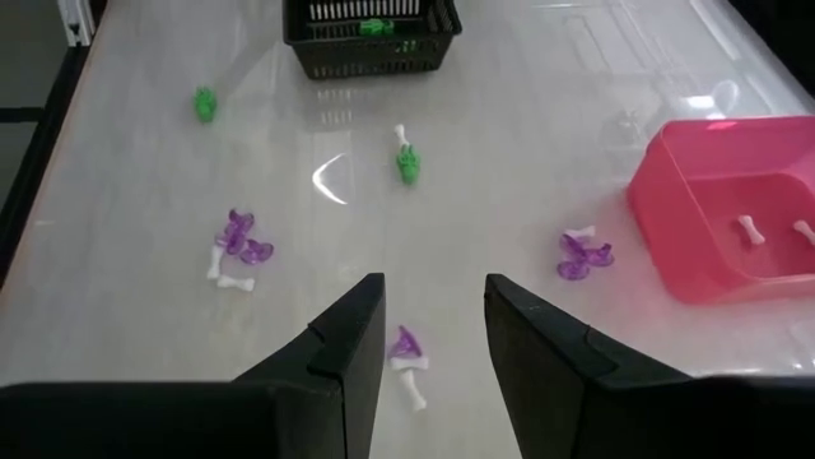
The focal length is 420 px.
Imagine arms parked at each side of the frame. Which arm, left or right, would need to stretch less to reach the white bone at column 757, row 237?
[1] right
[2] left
[1] right
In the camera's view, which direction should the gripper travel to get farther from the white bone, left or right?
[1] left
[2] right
[1] left
